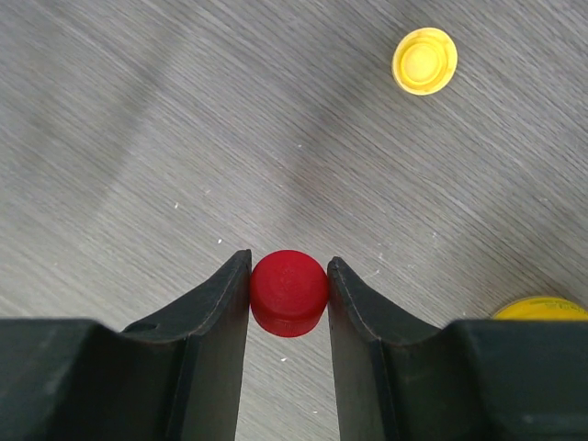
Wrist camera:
**Which way should I jog the tool to line it up with the yellow cap located at (425, 55), left or right?**
right

**I want to know the distance between the gripper fingertips and the red cap located at (288, 280).**
1.8 centimeters

**Would a 5 centimeters advance of the TCP along its approach vector fall short of the yellow cap located at (425, 55)?**
yes

